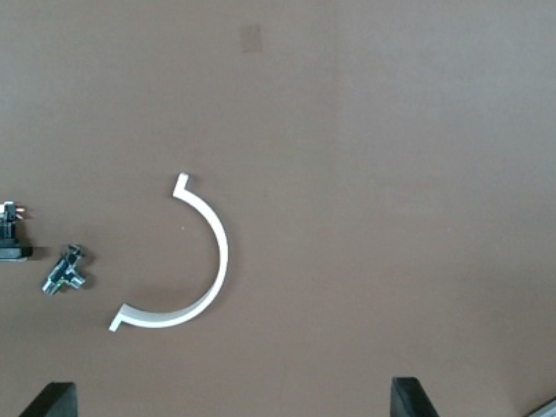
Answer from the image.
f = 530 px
> From the camera's point of view, is the surface at [85, 243] more than 100 cm away? Reply YES or NO.
NO.
> distance camera the surface at [144, 110]
Roughly 58 cm from the viewpoint.
> Checking: how far is the surface at [243, 139] from the surface at [261, 45]?
They're about 10 cm apart.
> What's the depth to the surface at [515, 355]?
The surface at [515, 355] sits about 65 cm away.
> Please determine how far apart the surface at [515, 355] and the surface at [470, 44] are.
Just about 37 cm.
> Estimate how far from the lens the surface at [209, 48] is.
The camera is 57 cm from the surface at [209, 48].
> From this vantage point, how far off is the surface at [243, 139]?
That's 59 cm.
> Estimate depth: the surface at [470, 44].
Around 59 cm.
